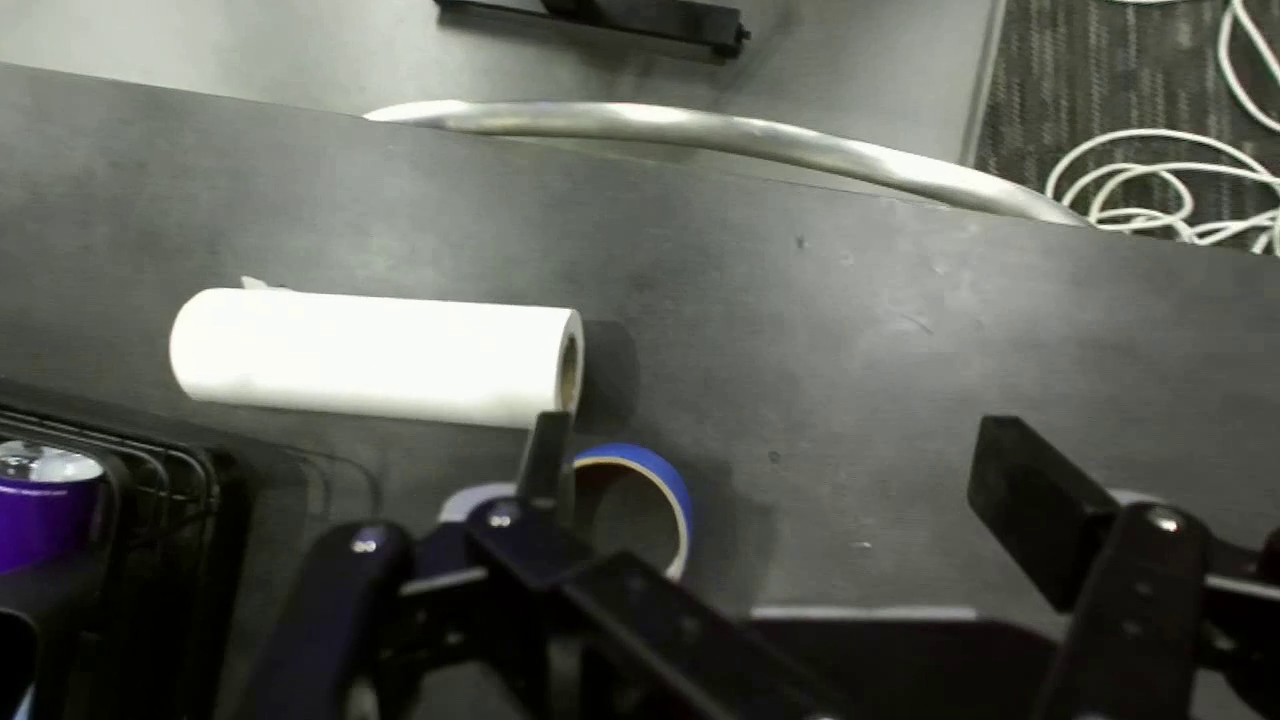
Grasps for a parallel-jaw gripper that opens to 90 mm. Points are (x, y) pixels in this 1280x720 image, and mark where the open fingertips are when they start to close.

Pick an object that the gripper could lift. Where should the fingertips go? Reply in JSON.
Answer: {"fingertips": [[651, 495], [690, 462]]}

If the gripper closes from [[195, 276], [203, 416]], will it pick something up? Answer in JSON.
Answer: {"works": false, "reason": "slips"}

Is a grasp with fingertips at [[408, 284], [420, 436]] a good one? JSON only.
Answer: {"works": true}

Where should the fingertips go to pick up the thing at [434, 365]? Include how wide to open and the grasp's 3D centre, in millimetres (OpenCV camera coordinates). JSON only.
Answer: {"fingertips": [[380, 432], [391, 280]], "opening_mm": 84, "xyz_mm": [-140, -3, 400]}

